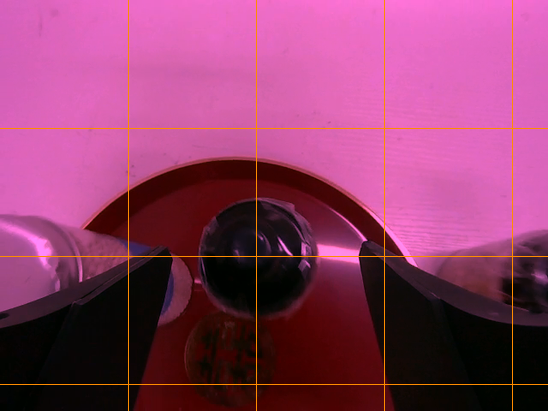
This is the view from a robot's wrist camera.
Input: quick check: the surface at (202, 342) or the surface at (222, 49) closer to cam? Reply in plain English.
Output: The surface at (202, 342), it seems.
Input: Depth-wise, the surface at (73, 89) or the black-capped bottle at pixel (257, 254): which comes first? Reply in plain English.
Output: The black-capped bottle at pixel (257, 254) is nearer.
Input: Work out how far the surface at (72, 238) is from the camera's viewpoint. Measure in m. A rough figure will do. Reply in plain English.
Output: About 0.14 m from the camera.
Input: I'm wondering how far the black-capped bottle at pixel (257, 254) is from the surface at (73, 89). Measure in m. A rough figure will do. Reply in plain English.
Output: Just about 0.29 m.
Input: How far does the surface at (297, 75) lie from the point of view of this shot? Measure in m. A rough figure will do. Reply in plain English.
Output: Approximately 0.31 m.
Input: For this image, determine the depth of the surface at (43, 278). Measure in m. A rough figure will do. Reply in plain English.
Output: About 0.12 m from the camera.
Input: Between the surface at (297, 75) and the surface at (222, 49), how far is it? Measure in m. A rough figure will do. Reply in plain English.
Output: About 0.08 m, straight-line.
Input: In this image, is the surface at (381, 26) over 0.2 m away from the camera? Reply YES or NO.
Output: YES.
